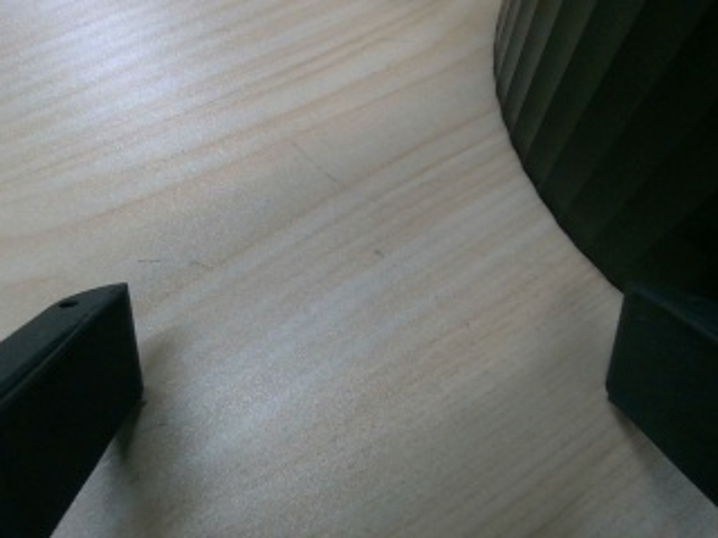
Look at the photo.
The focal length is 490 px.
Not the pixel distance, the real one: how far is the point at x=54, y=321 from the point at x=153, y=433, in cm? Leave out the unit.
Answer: 3.5
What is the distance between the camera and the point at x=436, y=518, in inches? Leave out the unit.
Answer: 3.5
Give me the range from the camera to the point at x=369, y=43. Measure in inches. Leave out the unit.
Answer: 5.7
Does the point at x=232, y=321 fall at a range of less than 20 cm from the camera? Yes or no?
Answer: Yes
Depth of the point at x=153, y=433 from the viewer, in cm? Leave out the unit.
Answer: 9.2
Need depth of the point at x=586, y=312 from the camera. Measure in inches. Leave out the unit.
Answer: 4.2
